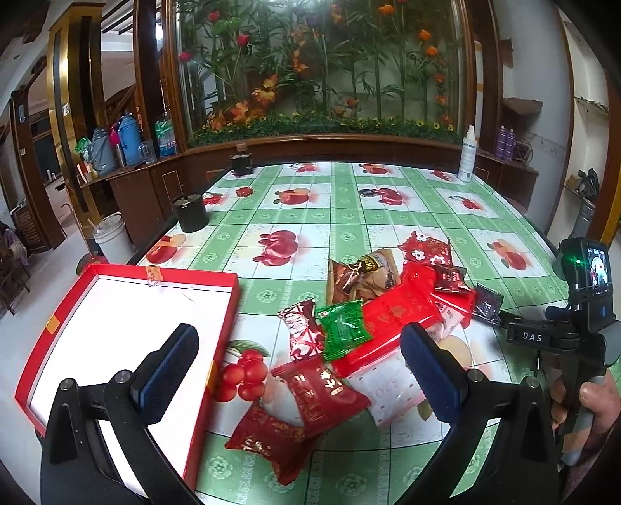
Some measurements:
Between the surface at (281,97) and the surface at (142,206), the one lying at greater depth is the surface at (142,206).
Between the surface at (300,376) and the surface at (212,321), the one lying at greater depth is the surface at (212,321).
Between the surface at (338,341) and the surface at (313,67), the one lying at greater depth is the surface at (313,67).
